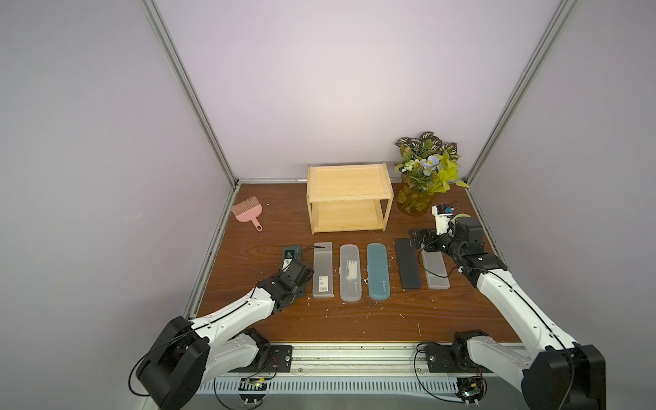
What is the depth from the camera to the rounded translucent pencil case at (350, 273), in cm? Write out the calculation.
Real span ~ 21.8 cm
Edges: (350, 244), (350, 302)
Span in pixels = 302 - 244 = 58 px
Focal length ~ 250 px
Depth = focal length * real span / span in pixels = 250 * 21.8 / 58 = 94.0 cm
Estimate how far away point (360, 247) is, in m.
0.985
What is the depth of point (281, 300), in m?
0.612
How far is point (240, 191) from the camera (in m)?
1.209
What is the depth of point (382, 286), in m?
0.876
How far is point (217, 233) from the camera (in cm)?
110.9
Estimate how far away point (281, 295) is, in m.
0.607
